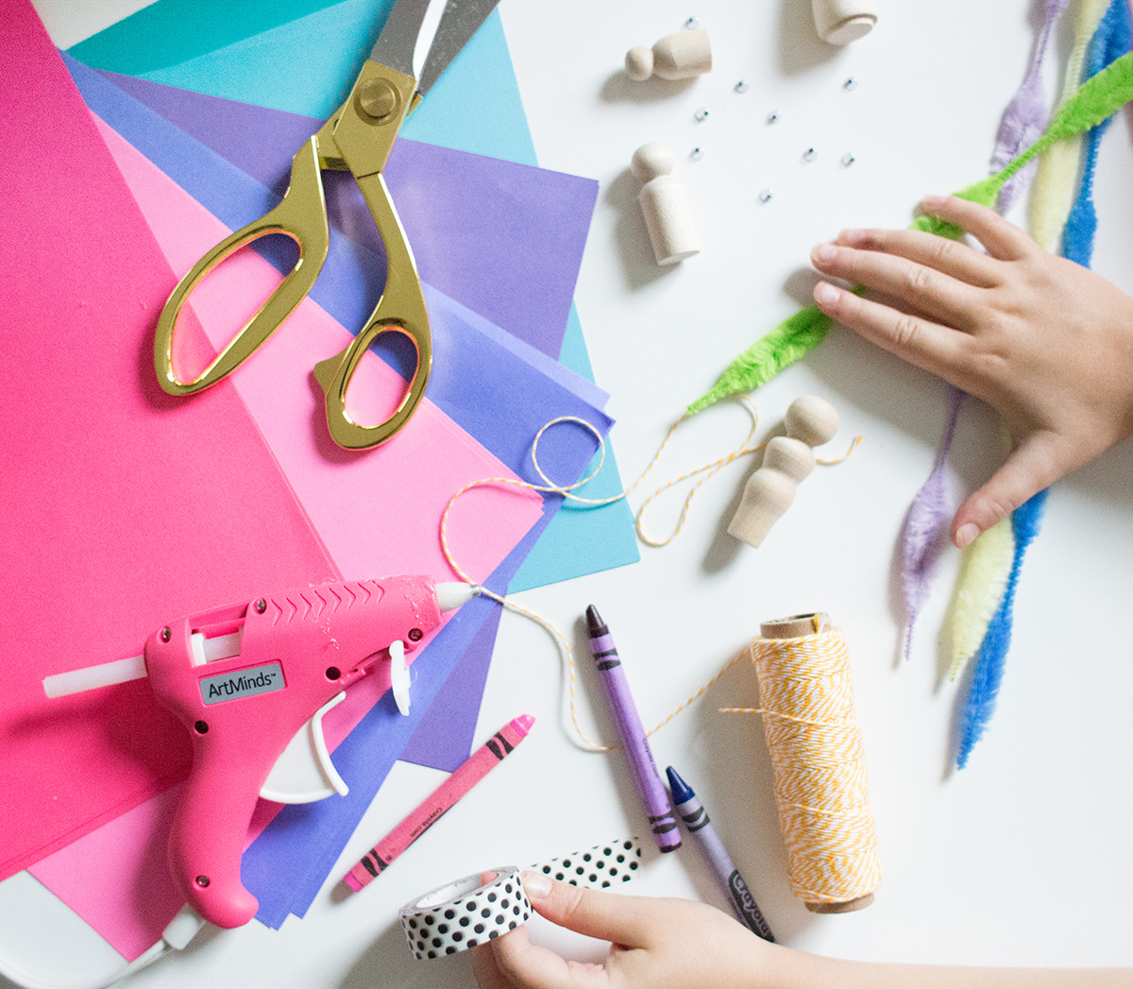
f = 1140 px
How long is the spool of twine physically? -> 10.2 cm.
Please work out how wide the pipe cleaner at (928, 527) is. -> 1.5 cm.
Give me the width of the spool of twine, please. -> 3.1 cm.
